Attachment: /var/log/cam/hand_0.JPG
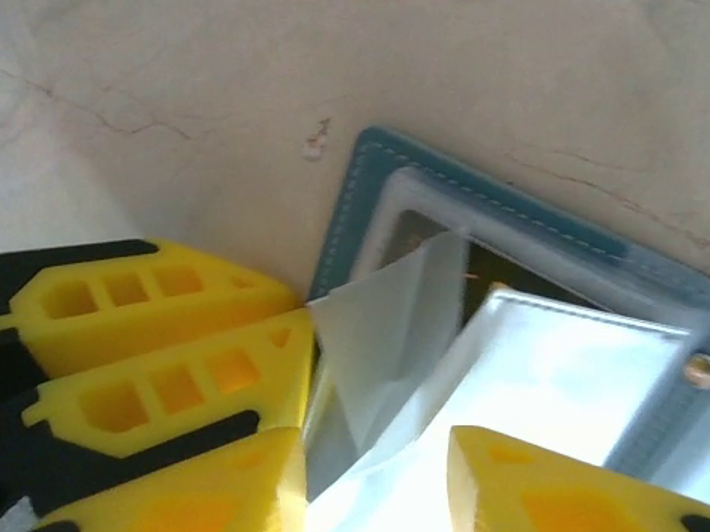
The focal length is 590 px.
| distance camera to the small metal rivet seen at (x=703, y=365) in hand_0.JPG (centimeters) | 10.4 |
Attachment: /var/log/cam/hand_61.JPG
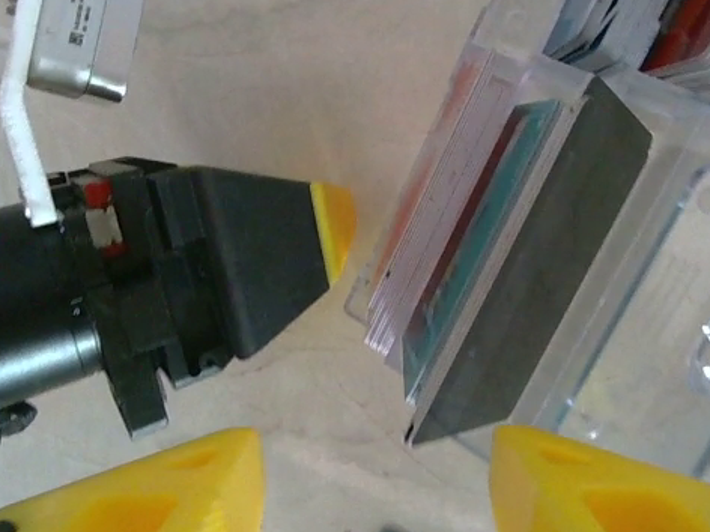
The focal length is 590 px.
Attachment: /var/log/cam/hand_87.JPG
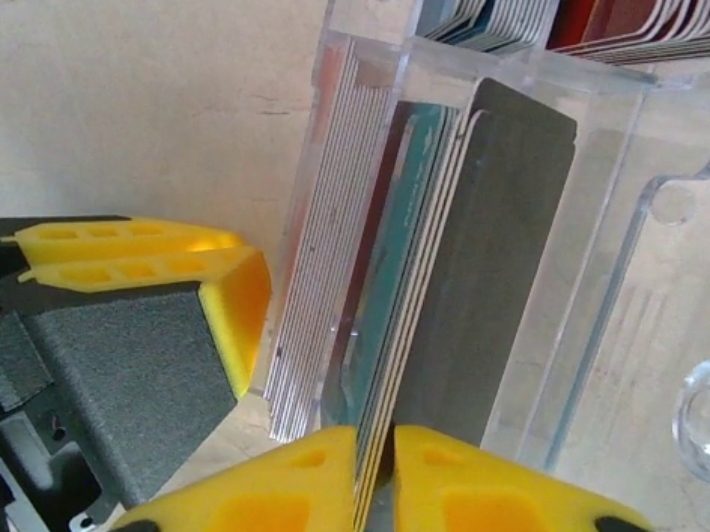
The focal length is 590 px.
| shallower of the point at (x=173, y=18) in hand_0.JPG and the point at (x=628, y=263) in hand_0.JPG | point at (x=628, y=263) in hand_0.JPG |
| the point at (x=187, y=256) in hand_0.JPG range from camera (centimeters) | 14.2 |
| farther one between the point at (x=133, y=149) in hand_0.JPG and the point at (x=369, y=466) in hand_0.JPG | point at (x=133, y=149) in hand_0.JPG |
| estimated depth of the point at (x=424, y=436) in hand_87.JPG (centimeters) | 8.6 |
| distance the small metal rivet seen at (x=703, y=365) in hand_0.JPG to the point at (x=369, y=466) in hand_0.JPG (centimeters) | 6.8 |
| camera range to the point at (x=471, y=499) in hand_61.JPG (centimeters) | 23.1 |
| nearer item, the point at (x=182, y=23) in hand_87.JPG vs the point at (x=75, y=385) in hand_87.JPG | point at (x=75, y=385) in hand_87.JPG |
